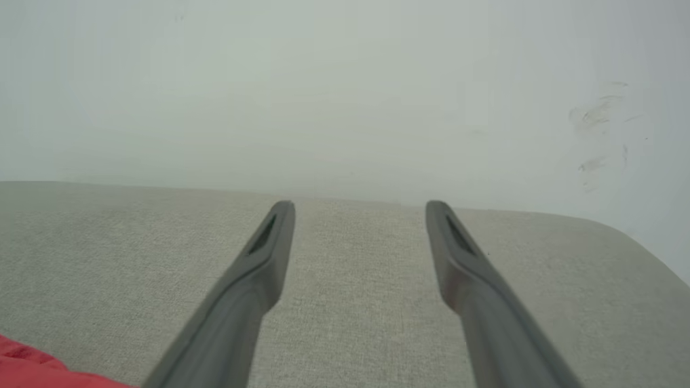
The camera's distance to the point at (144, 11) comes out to 606 mm.
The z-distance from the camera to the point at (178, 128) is 695 mm.
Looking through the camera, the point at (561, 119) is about 573 mm away.
